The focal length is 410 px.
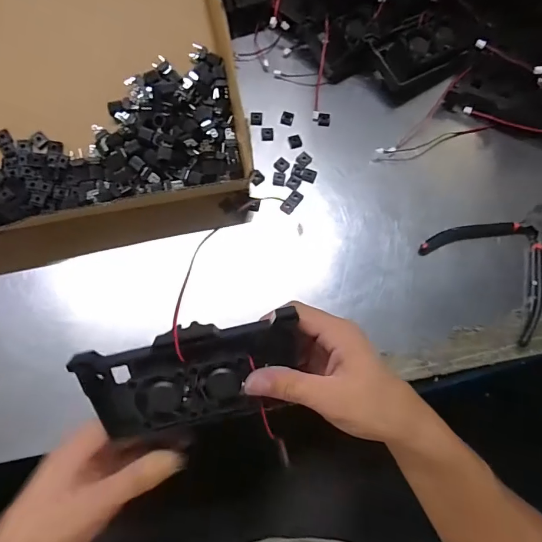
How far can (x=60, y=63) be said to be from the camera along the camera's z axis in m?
0.57

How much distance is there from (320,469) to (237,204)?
0.33 meters

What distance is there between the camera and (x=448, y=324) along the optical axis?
393 millimetres

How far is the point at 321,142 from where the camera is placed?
45.0cm

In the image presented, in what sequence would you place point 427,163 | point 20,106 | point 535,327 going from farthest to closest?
point 20,106, point 427,163, point 535,327

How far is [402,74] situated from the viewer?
47.0 centimetres

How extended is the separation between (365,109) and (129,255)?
30.6cm

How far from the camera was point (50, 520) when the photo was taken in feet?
0.91

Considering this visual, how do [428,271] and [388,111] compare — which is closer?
[428,271]

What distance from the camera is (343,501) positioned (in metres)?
0.47

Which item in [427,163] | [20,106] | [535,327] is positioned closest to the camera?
[535,327]

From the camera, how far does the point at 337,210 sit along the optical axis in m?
0.43

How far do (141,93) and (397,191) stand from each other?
28.1cm

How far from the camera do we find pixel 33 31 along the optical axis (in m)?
0.54

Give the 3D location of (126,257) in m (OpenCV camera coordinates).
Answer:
(-0.143, -0.013, 0.405)

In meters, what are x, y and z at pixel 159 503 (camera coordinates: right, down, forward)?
(-0.125, 0.261, 0.459)

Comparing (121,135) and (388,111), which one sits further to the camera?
(388,111)

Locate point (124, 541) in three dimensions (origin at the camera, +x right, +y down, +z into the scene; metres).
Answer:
(-0.155, 0.287, 0.434)

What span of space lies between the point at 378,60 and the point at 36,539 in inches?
21.33

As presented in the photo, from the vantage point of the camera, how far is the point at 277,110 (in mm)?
458

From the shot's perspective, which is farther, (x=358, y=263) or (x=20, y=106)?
(x=20, y=106)

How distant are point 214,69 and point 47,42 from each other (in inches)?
11.65

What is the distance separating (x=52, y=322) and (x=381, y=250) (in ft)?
1.07
